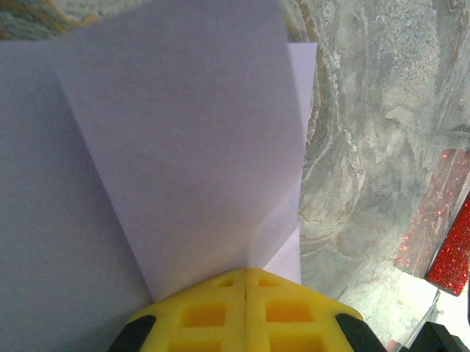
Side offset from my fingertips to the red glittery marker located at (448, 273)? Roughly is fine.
25 centimetres right.

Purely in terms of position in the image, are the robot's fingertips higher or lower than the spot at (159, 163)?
Lower.

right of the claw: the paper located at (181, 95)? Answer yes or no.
No.

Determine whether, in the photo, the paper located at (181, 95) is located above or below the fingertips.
Above.

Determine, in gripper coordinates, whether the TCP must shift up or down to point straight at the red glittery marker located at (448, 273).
Down.

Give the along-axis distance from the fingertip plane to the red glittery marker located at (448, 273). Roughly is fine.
~20 centimetres.

